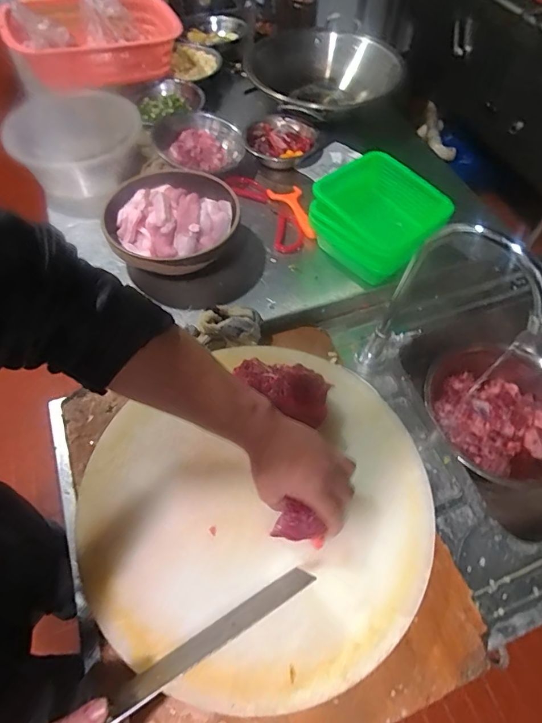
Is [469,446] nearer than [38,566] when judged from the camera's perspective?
No

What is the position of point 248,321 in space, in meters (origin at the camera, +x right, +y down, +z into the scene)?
(-0.034, -0.061, 0.666)

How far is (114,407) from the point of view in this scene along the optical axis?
63.9cm

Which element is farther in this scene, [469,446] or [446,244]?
[446,244]

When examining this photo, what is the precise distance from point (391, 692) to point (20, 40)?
1.231m

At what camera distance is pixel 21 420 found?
635 mm

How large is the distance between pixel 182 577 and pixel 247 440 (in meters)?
0.180

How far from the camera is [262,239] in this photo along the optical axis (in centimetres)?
81.0

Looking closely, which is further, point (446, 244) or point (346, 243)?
point (446, 244)

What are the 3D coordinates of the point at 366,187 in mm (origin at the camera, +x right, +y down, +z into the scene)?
(169, -307, 771)

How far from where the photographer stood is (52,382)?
26.42 inches

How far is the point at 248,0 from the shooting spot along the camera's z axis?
4.455 feet

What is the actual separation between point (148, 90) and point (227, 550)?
1.004m

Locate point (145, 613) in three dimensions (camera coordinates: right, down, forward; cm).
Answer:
(-13.1, 26.4, 45.6)

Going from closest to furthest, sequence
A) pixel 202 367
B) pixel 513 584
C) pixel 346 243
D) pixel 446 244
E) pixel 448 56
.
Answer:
pixel 202 367, pixel 513 584, pixel 346 243, pixel 446 244, pixel 448 56

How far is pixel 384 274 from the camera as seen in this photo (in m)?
0.687

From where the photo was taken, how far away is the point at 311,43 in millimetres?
1062

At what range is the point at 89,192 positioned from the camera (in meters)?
0.860

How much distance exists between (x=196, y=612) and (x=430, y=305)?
62.3cm

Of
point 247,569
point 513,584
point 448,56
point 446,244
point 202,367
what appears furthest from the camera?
point 448,56

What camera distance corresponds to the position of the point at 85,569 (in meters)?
0.478

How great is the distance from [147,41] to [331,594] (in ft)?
3.773

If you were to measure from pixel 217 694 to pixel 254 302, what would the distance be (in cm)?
51.2
